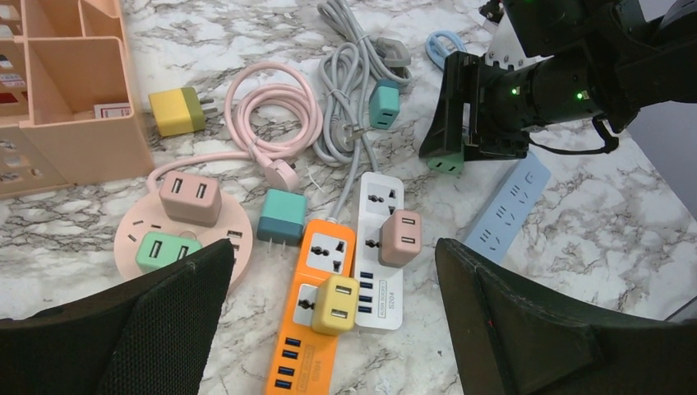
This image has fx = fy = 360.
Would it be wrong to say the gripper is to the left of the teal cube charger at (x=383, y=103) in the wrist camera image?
No.
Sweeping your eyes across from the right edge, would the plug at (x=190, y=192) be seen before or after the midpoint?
After.
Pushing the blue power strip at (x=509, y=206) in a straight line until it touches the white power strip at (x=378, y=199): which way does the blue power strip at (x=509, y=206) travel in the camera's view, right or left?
Left.
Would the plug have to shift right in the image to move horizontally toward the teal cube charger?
Yes.
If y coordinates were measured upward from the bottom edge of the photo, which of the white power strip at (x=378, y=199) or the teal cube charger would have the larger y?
The teal cube charger.
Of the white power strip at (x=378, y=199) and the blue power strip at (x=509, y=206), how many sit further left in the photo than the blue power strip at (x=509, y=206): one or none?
One.
